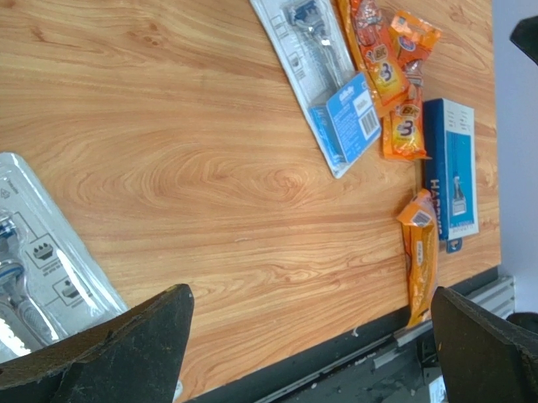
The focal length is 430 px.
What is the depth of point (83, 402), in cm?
7.8
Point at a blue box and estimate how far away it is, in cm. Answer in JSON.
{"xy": [449, 117], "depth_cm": 57.6}
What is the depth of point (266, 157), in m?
0.385
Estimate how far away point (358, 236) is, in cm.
48.8
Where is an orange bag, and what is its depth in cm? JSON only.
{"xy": [364, 27], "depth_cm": 46.4}
